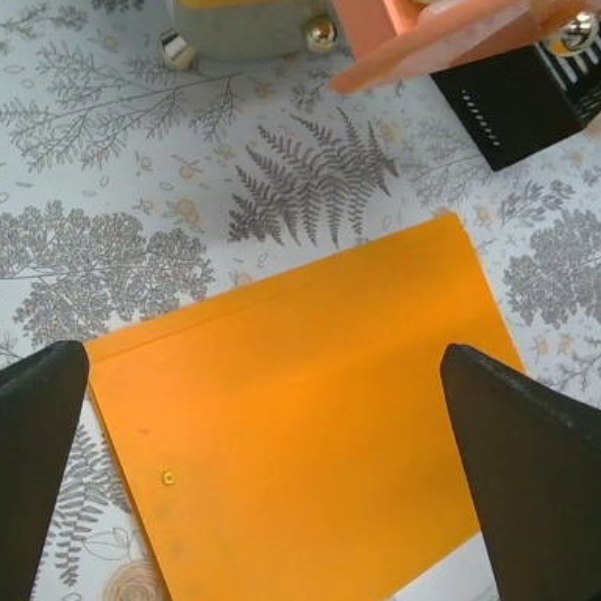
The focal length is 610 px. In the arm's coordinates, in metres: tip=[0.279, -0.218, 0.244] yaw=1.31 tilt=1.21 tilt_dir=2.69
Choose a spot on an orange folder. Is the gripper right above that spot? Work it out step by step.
Orange folder: pixel (272, 411)
Where the gripper would land: (87, 415)
Offset right in the picture ≈ 0.110 m
Offset up in the picture ≈ 0.007 m
Picture right, in the arm's axes = (cos(yaw), sin(yaw)) = (cos(1.31), sin(1.31)) = (0.258, 0.966)
Picture up, in the arm's axes = (-sin(yaw), cos(yaw)) = (-0.966, 0.258)
Move = offset right × picture right + offset up × picture up = 0.110 × (0.258, 0.966) + 0.007 × (-0.966, 0.258) = (0.022, 0.108) m
Goal = tip + move = (0.279, -0.218) + (0.022, 0.108) = (0.301, -0.110) m
Length of the move = √(0.022² + 0.108²) = 0.110 m
Lined up (within 0.02 m)? 0.110 ≥ 0.02, so no
